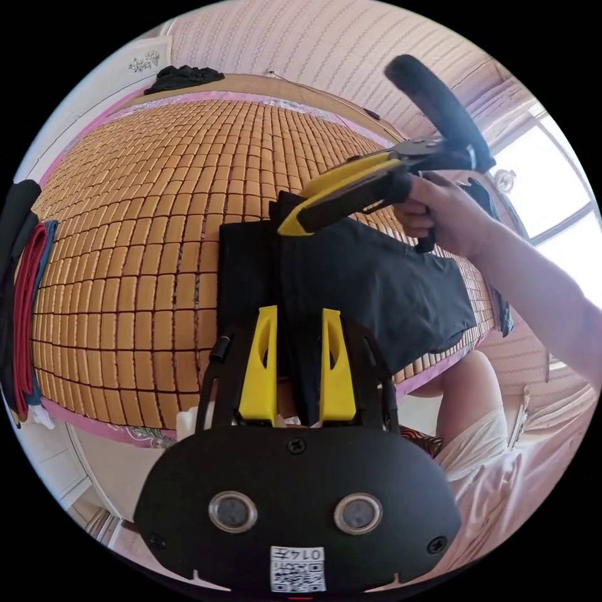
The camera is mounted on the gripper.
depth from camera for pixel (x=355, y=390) Approximately 69 millimetres.
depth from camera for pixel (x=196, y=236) Approximately 200 millimetres.
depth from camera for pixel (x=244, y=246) Approximately 207 millimetres.
